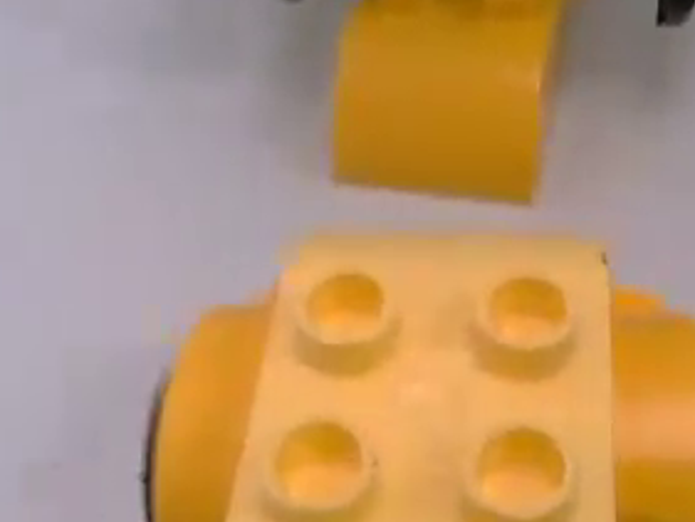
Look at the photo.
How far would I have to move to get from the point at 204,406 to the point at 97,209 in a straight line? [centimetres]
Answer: 7.8
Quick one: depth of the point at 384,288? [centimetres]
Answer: 9.1
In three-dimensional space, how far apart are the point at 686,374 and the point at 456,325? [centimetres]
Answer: 2.2
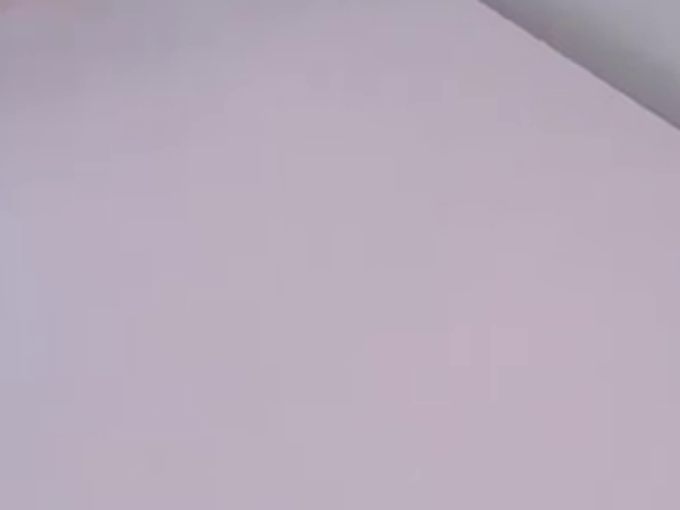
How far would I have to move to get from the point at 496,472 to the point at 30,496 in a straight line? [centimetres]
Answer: 14.5
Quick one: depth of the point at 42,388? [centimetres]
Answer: 33.5
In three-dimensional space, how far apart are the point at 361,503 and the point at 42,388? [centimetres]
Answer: 11.7
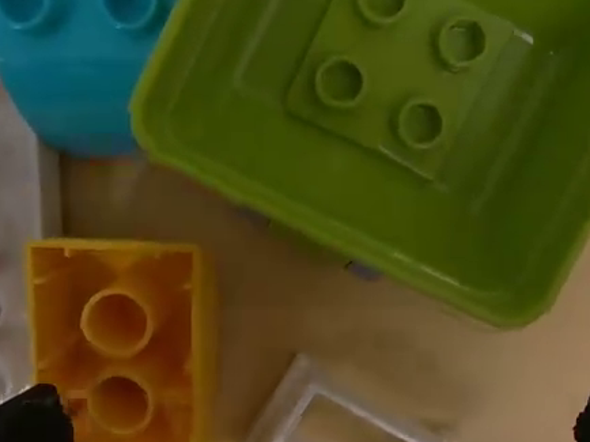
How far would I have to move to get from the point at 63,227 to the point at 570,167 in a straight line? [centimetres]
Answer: 10.5
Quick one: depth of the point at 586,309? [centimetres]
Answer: 12.0
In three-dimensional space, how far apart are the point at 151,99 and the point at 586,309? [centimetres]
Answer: 10.6
